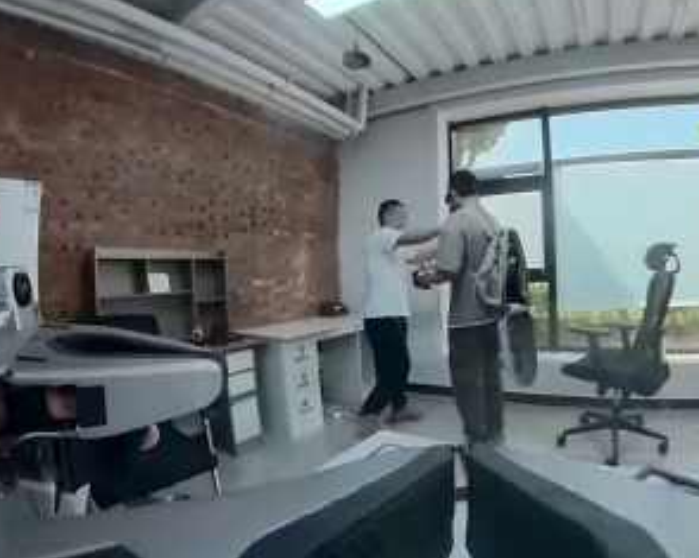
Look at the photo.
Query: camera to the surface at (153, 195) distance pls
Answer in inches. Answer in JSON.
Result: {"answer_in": 90.8}
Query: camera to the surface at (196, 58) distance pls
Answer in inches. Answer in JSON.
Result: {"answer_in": 84.7}
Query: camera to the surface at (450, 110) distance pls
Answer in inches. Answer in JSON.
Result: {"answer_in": 118.3}
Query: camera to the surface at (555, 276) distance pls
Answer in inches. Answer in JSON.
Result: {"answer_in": 106.2}
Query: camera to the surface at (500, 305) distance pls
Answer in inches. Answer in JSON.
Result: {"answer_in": 69.9}
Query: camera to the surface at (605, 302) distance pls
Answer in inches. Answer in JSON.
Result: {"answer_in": 97.3}
